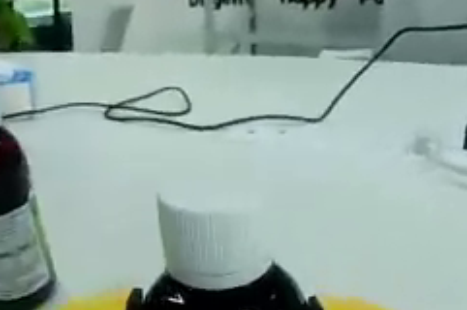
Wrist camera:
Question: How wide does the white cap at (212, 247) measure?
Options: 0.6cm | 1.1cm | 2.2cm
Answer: 2.2cm

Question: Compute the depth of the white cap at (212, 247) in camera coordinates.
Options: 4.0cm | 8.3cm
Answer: 8.3cm

